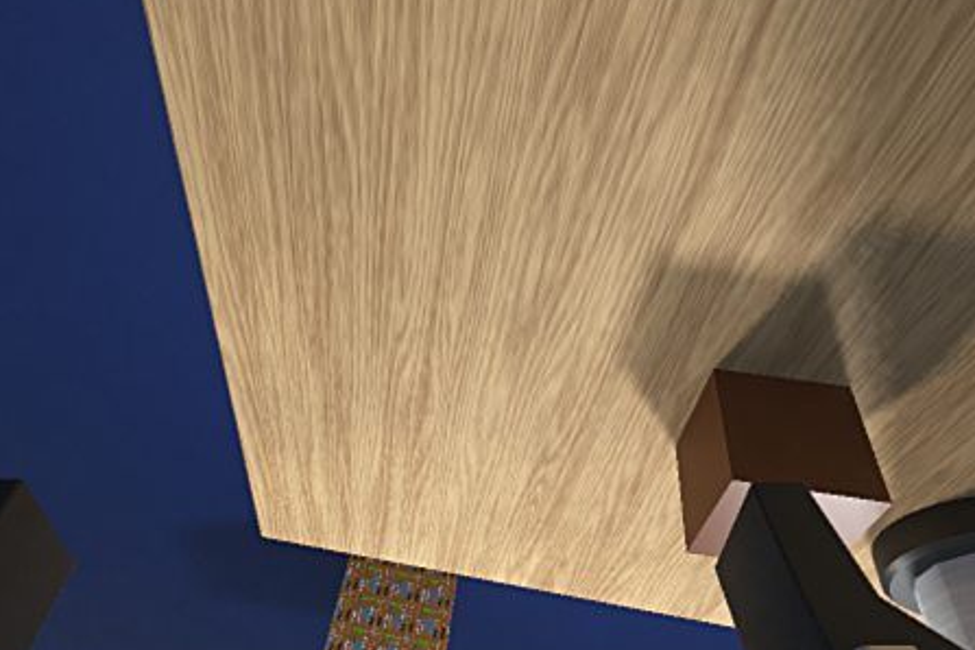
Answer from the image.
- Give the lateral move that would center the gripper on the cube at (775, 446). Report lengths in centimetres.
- right 12.5 centimetres
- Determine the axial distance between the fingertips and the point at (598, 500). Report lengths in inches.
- approximately 6.1 inches
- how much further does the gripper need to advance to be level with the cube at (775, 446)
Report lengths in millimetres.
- approximately 101 millimetres
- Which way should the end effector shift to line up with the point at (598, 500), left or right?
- right
